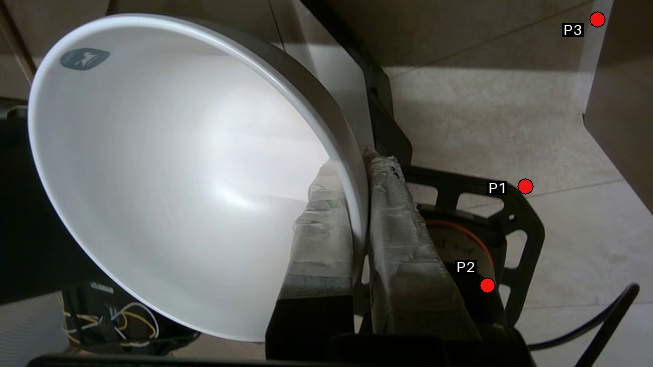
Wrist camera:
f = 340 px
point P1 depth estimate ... 68.8 cm
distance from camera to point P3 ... 50.9 cm
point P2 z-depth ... 20.0 cm
